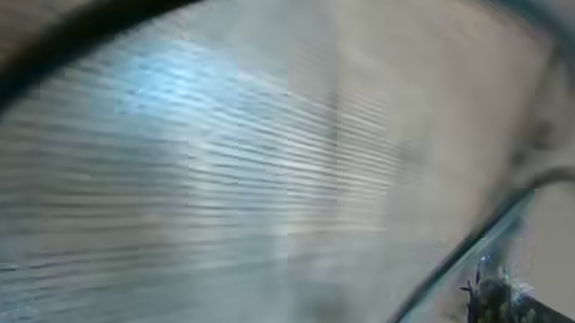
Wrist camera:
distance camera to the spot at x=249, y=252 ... 7.0 inches
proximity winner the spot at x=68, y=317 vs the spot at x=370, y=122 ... The spot at x=68, y=317
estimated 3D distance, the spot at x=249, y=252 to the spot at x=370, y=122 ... 3.1 inches
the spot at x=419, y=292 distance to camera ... 16.4 inches
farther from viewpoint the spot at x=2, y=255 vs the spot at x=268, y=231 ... The spot at x=268, y=231
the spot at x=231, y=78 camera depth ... 5.3 inches
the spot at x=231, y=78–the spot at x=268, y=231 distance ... 2.7 inches
